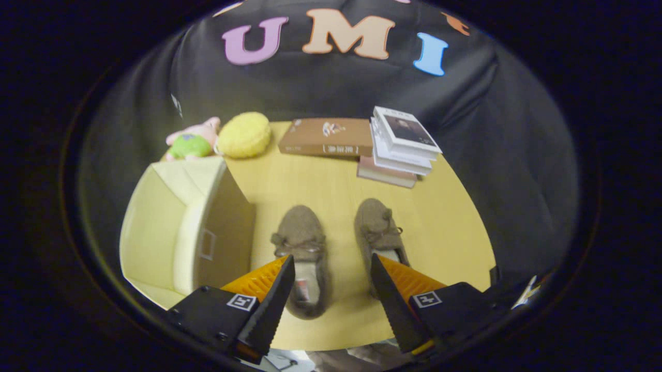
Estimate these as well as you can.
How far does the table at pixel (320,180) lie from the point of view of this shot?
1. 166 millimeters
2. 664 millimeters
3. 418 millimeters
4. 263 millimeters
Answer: 3. 418 millimeters
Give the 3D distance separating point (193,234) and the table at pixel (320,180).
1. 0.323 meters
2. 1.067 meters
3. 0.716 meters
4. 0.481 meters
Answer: 1. 0.323 meters
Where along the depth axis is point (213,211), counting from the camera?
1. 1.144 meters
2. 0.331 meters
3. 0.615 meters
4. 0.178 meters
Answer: 4. 0.178 meters
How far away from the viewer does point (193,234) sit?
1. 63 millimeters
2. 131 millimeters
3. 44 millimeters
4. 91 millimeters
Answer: 2. 131 millimeters
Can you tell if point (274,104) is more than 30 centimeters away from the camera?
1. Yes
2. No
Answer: 1. Yes
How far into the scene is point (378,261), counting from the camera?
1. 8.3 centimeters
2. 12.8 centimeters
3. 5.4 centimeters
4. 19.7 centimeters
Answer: 2. 12.8 centimeters
